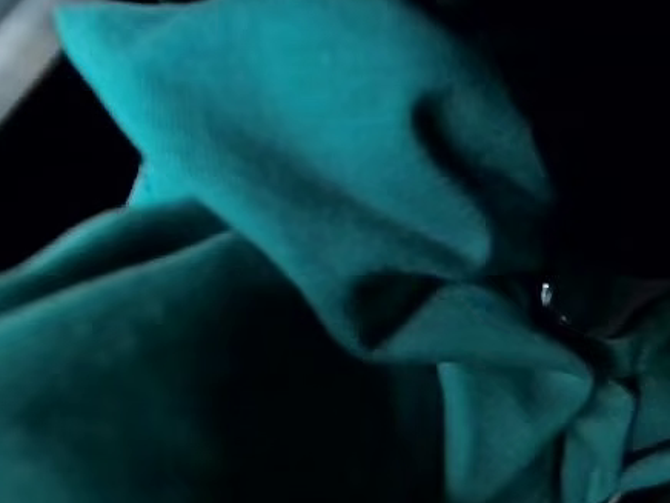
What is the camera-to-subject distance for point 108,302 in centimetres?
5.6

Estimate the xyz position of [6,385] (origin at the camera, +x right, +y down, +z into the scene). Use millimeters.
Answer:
(-31, 13, 50)

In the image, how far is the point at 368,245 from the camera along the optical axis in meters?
0.06

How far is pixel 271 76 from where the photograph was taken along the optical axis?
5.8cm

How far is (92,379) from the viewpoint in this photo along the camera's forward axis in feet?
0.17

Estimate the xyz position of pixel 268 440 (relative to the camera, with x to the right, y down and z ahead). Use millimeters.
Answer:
(-8, 22, 57)

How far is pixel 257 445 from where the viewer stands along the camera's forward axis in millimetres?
56

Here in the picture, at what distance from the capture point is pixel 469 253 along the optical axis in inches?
2.30

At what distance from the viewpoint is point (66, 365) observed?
52 millimetres

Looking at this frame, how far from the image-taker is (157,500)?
0.164 feet

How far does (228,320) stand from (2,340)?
21 mm

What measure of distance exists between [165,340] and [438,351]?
0.03 m

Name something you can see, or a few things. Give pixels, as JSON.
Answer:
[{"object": "teal laundry", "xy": [281, 343]}]
